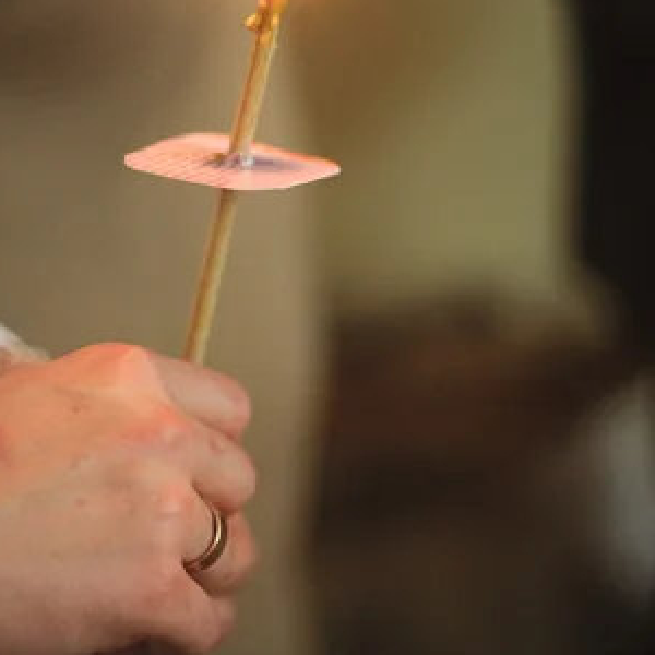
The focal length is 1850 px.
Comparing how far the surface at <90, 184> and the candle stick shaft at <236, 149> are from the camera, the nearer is the candle stick shaft at <236, 149>.
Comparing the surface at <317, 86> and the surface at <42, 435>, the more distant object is the surface at <317, 86>.
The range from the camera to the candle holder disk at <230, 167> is 537 mm.
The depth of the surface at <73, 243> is 720 mm.
